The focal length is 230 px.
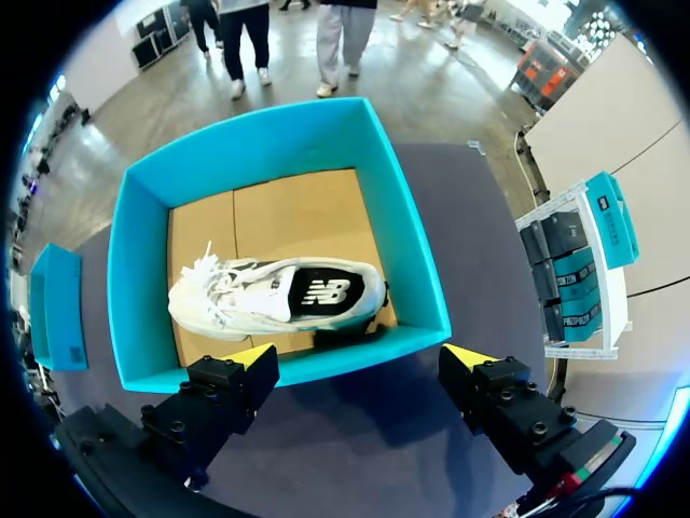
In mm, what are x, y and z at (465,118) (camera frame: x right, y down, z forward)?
(953, -1336, 1585)

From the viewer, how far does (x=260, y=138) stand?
0.823 ft

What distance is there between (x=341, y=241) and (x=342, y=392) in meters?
0.221

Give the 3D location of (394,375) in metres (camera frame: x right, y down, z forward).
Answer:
(0.049, 0.160, 0.302)

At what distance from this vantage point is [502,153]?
1546 millimetres

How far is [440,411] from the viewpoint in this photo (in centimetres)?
29.5

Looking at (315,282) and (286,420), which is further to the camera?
(286,420)

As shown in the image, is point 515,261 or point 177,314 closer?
point 177,314

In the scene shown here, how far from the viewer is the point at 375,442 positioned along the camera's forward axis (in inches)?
10.70

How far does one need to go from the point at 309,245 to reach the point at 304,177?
0.118 meters

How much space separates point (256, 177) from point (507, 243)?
475mm

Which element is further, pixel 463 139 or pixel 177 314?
pixel 463 139

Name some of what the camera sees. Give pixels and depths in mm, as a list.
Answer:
- teal shoebox (401,231): 237 mm

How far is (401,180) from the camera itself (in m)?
0.212

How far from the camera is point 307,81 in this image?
143.1 cm

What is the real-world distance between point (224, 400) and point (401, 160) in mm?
428

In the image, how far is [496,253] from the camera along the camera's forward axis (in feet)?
1.227

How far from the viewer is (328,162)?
33.6cm
